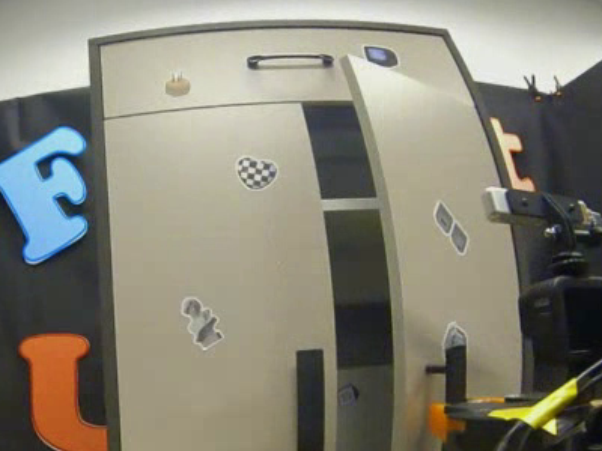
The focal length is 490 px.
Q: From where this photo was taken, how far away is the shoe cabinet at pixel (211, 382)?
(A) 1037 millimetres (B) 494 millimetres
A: B
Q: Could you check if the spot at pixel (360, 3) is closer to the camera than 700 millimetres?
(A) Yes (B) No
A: B
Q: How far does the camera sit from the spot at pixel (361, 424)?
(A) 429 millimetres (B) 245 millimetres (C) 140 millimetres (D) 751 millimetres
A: D
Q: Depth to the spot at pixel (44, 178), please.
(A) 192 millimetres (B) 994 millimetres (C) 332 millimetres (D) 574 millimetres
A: B
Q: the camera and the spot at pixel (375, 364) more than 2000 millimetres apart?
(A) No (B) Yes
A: A
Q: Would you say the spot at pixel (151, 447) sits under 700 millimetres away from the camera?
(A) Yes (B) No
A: A
